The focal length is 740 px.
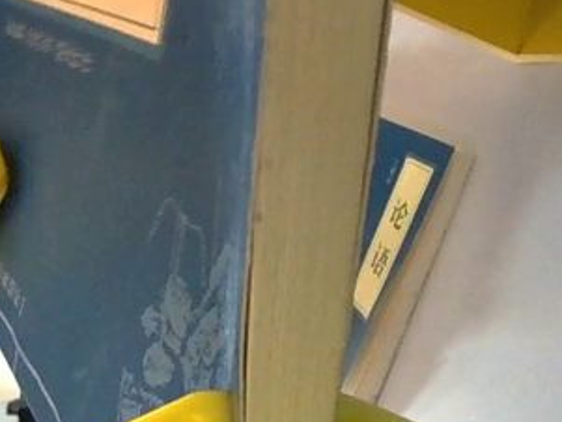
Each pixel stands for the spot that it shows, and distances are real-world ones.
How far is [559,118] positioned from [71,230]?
0.26m

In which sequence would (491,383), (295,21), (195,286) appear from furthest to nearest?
(491,383), (195,286), (295,21)

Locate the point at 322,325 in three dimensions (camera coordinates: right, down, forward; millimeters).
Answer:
(4, 10, 64)

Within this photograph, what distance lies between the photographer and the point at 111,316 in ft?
0.47

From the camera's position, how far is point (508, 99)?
37.8cm

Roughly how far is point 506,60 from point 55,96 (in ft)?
0.93

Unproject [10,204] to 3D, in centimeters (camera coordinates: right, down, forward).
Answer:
(-6.9, -0.2, 18.6)

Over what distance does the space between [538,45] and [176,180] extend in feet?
0.92

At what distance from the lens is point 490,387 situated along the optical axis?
0.35 m

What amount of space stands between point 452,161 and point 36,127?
0.26m

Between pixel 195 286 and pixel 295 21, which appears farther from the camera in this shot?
pixel 195 286

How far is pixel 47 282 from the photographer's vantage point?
0.548 feet

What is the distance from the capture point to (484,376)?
0.35 meters

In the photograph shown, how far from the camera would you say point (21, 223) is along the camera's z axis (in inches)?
7.08

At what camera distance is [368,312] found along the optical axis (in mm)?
416

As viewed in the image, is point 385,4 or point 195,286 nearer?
point 385,4

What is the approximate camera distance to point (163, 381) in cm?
12.3

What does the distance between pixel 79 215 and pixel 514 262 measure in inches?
9.88

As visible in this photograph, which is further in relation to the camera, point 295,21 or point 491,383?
point 491,383

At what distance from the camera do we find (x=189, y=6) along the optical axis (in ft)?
0.39

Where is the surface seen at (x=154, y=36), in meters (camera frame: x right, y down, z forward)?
(-0.023, -0.031, 0.129)

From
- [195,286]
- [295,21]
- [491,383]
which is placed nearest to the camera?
[295,21]
